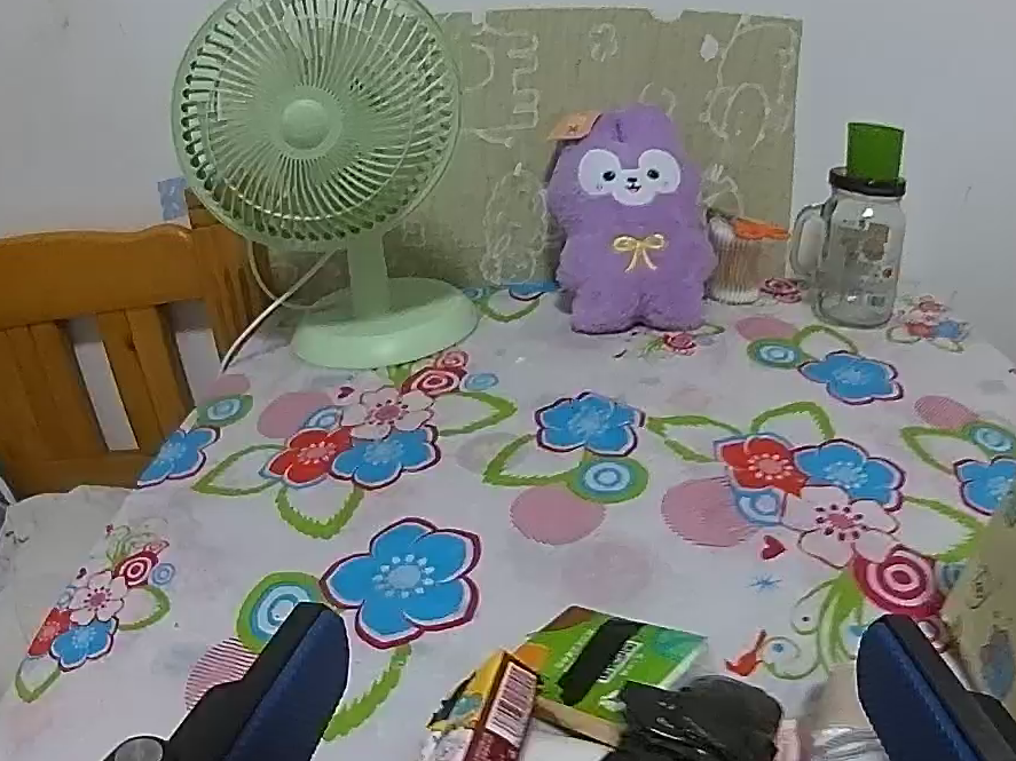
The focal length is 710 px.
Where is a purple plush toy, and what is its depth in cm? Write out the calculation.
Position in the image: (638, 256)
Endpoints: (565, 231), (700, 211)
Size in pixels = √((700 − 565)² + (231 − 211)²) = 136 px
Actual size ≈ 12.3 cm
Depth = focal length × actual size ÷ size in pixels = 710 × 12.3 ÷ 136 = 64.2 cm
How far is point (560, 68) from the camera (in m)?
0.63
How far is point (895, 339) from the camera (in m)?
0.61
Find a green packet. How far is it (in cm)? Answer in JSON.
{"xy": [588, 655], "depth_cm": 27.0}
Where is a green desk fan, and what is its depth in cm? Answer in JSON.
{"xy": [314, 102], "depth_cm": 41.1}
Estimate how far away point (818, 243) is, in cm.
61.5
